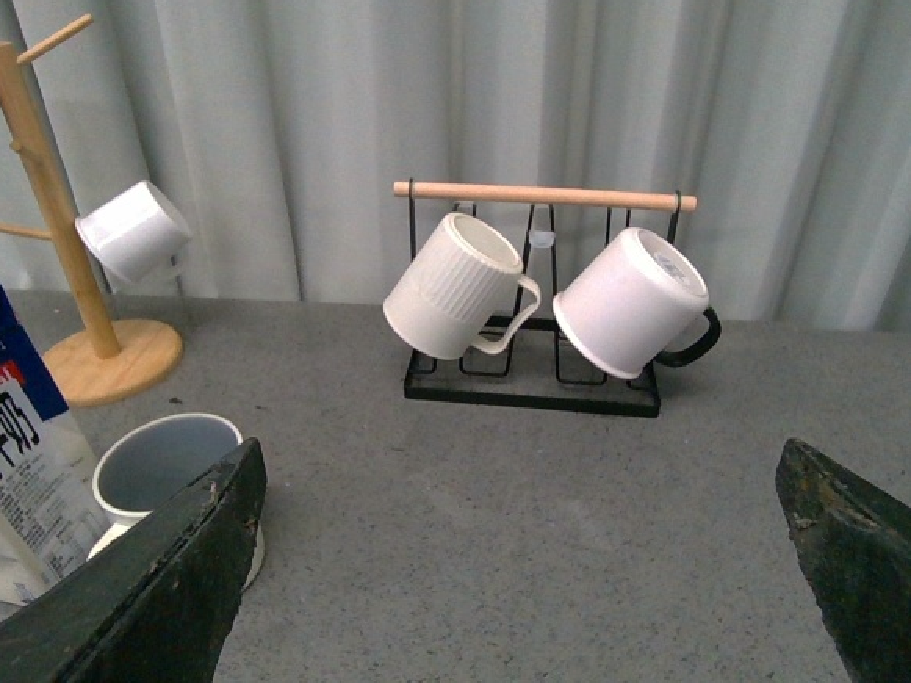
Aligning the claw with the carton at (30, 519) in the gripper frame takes two hundred forty millimetres to the left and one hundred ninety-three millimetres down.
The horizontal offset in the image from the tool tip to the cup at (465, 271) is four millimetres to the left.
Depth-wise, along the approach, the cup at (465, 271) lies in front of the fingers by three hundred forty-eight millimetres.
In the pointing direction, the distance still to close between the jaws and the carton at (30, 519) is one hundred fifty-seven millimetres.
